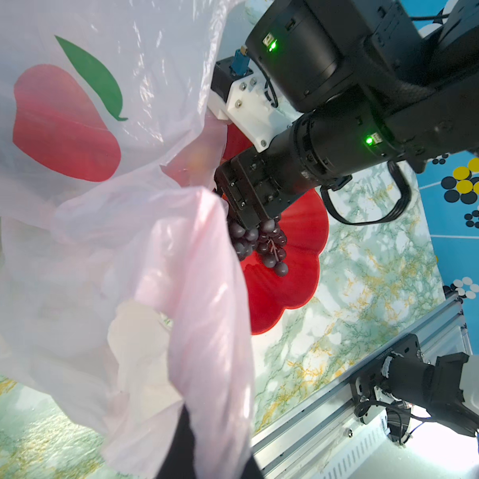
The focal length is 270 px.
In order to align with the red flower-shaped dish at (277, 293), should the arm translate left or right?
right
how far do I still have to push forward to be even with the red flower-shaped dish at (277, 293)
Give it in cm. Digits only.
21.6
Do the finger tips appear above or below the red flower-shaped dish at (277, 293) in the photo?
below
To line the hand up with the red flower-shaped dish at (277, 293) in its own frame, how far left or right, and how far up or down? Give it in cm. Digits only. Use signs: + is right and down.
(9.8, 14.7)
